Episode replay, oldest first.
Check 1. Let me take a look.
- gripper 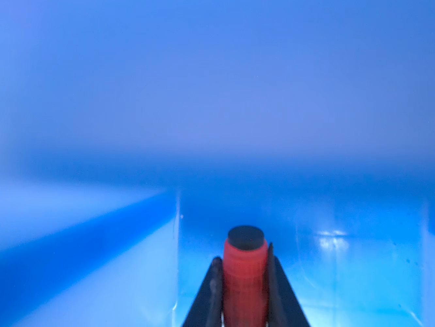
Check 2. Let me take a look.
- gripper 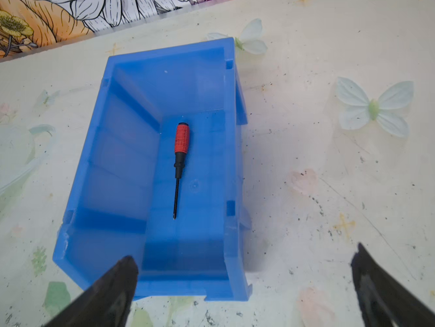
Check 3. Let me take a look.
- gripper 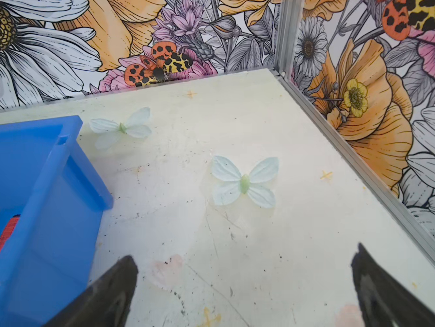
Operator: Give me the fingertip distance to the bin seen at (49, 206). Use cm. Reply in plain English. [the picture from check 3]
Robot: The gap from the gripper tips to the bin seen at (49, 206) is around 17.9 cm.
